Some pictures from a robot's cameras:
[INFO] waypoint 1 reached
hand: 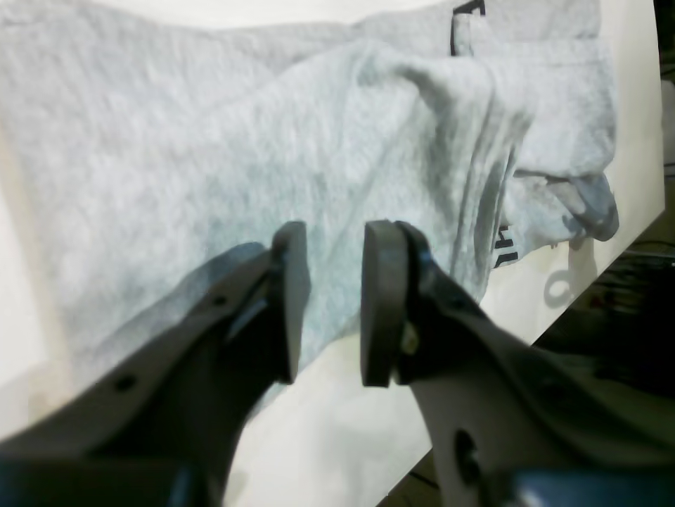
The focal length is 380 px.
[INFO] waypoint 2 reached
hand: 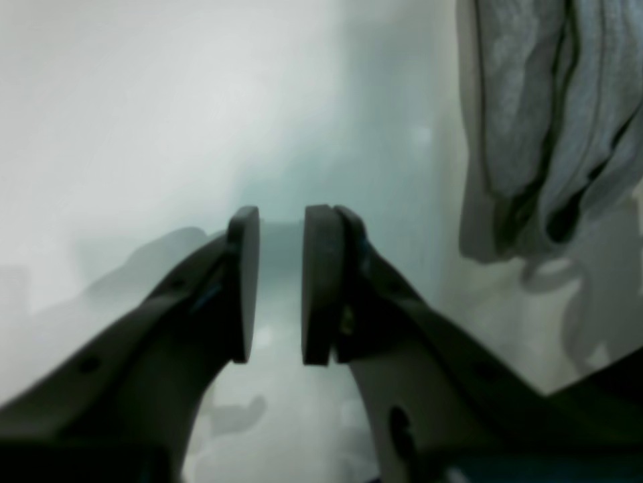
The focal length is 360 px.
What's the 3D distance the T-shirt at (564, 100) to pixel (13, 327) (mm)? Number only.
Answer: 294
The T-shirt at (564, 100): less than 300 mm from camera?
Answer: Yes.
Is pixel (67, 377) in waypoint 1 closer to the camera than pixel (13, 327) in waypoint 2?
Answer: No.
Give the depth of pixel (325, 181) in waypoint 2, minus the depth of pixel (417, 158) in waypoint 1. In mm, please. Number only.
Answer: -61
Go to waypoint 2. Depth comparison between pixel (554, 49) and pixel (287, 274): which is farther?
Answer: pixel (554, 49)
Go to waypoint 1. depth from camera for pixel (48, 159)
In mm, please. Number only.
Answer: 151
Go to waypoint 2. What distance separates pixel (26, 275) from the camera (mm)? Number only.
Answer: 132
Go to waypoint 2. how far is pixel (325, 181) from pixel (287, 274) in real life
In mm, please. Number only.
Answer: 50
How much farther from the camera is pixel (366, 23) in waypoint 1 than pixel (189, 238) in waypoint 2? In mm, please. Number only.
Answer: 66
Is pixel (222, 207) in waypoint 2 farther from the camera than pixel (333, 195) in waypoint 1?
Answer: No.
